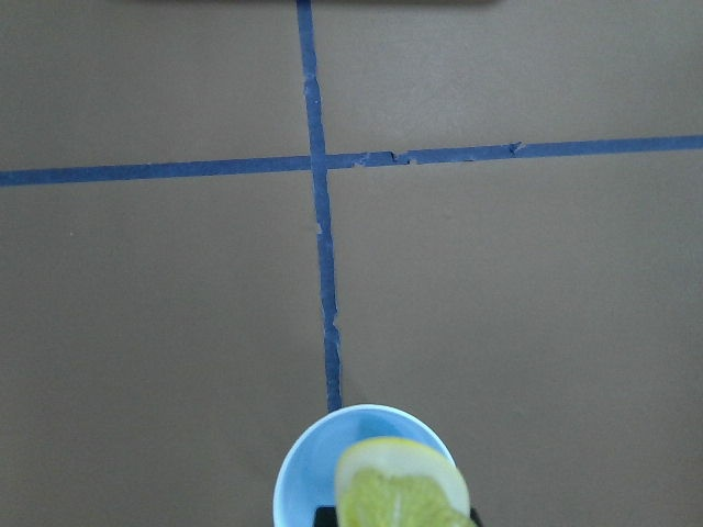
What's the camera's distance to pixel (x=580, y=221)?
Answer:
12.9in.
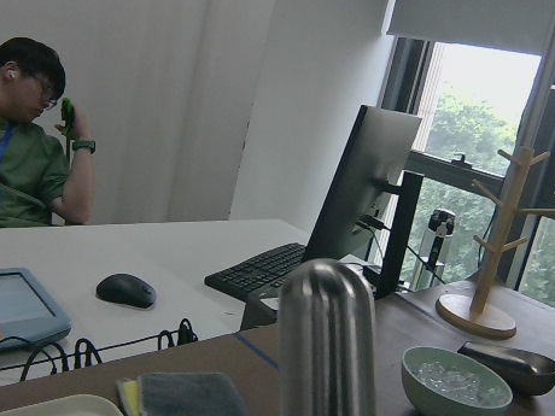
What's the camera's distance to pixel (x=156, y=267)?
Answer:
49.2in.
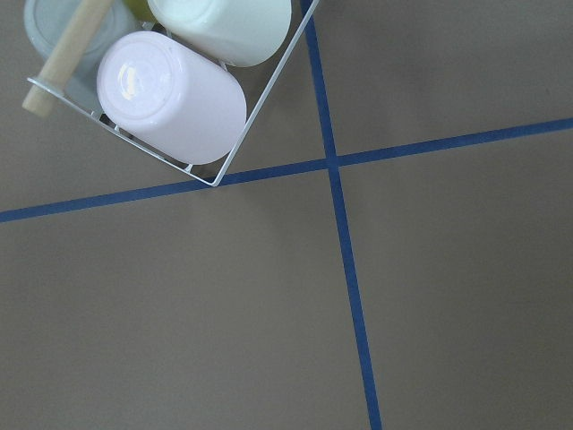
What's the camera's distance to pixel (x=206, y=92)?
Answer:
9.8in.
